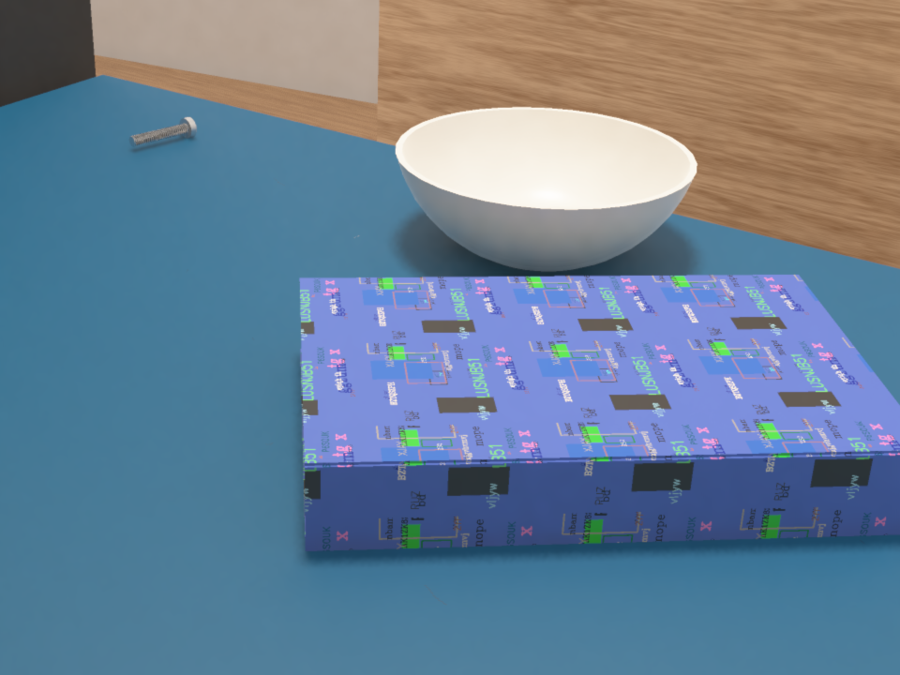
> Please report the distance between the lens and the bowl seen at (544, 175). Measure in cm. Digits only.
72.3
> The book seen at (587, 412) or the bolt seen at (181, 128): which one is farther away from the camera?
bolt
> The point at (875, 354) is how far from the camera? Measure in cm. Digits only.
59.5
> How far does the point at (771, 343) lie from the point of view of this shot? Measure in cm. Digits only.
52.8
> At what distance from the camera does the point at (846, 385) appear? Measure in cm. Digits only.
50.1
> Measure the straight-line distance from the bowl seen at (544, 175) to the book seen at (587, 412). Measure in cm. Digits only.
26.8
